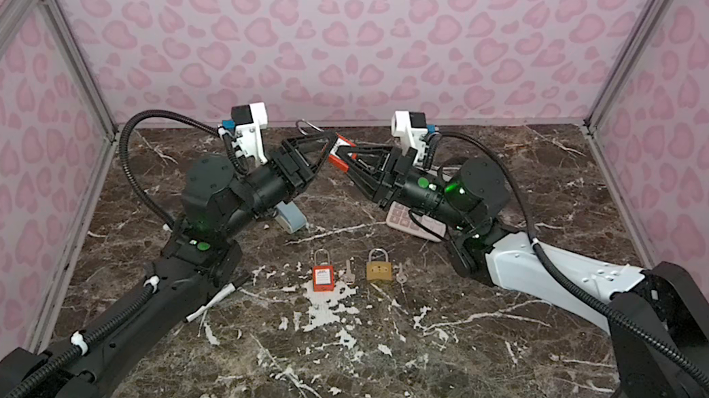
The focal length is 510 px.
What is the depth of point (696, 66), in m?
0.943
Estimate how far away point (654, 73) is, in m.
1.062
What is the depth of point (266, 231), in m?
1.042
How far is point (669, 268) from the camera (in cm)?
49.9
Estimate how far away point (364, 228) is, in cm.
104.3
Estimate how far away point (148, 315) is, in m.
0.513
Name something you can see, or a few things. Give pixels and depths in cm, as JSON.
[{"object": "brass padlock", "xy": [383, 271], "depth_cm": 96.7}]
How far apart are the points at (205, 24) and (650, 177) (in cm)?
99.5
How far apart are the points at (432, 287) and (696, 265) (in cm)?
49.2
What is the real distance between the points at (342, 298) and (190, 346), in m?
0.282
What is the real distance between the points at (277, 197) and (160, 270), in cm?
17.7
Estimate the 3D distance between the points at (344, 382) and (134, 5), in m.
0.820
